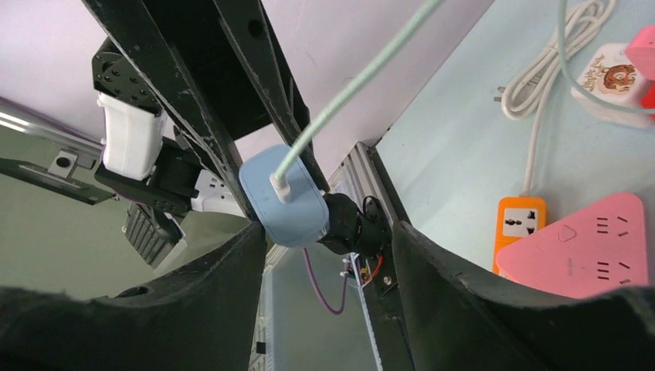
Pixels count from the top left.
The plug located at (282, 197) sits 13.5 cm from the camera.
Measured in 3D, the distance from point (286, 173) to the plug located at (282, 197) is 1.3 cm.
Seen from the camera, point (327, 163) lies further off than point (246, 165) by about 74.0 cm.
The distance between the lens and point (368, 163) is 76.8 cm.
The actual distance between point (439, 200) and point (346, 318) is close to 28.2 cm.
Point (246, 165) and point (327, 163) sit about 74.3 cm from each other.
